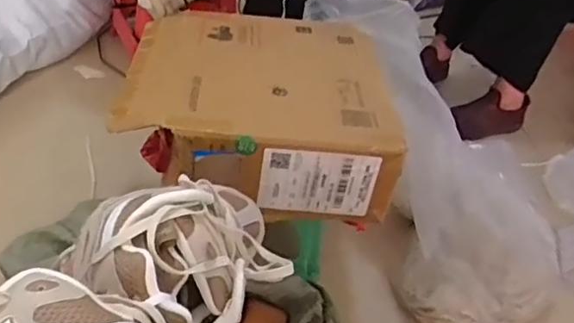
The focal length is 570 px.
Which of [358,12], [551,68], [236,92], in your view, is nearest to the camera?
[236,92]

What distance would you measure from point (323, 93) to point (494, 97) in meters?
0.836

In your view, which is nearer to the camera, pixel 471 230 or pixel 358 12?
pixel 471 230

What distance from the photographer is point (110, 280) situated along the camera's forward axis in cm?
38.3

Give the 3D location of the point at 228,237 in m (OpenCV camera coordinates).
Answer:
(-0.048, 0.063, 0.465)

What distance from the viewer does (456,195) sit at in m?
0.936

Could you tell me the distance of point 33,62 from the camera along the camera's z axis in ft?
4.395

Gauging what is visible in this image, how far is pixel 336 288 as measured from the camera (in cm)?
103.3

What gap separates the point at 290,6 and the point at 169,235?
0.946 m

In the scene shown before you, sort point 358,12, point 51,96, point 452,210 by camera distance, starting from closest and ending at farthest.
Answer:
point 452,210, point 358,12, point 51,96

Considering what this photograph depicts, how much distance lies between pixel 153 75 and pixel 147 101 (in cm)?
7.2

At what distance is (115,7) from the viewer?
1.544m

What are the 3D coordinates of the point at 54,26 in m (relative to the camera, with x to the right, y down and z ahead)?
(-0.590, -0.345, 1.396)

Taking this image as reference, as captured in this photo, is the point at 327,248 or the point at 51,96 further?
the point at 51,96

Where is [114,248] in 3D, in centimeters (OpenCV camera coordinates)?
(-12.3, 6.2, 39.2)

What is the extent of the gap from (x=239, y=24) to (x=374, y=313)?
0.557m

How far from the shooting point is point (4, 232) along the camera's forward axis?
3.244 ft

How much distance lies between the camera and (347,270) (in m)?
1.043

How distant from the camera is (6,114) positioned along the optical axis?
1244 millimetres

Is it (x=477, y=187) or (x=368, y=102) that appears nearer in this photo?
(x=368, y=102)

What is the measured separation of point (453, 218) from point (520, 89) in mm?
706

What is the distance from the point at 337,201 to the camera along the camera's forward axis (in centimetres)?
79.0

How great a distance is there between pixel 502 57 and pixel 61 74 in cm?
114.8
